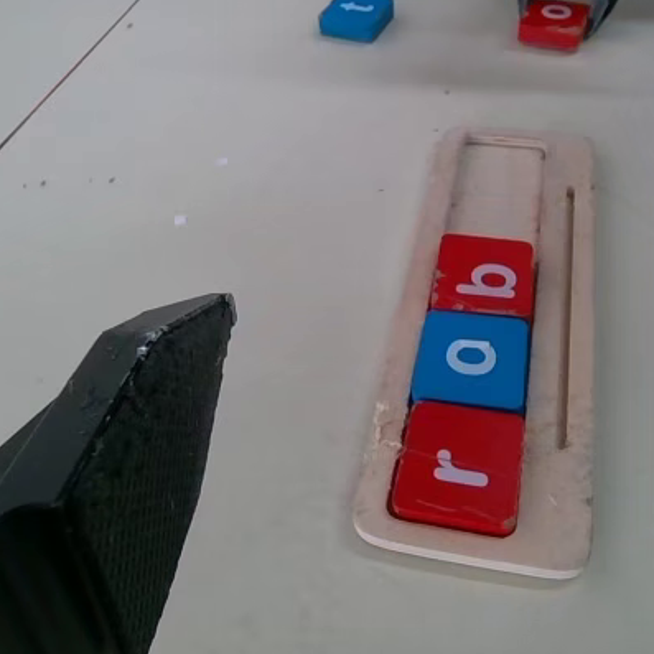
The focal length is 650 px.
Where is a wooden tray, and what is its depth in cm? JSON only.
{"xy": [503, 185], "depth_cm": 24.6}
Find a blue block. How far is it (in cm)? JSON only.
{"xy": [470, 355], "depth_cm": 19.0}
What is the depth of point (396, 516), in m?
0.16
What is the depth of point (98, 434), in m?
0.06
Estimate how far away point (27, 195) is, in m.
0.26
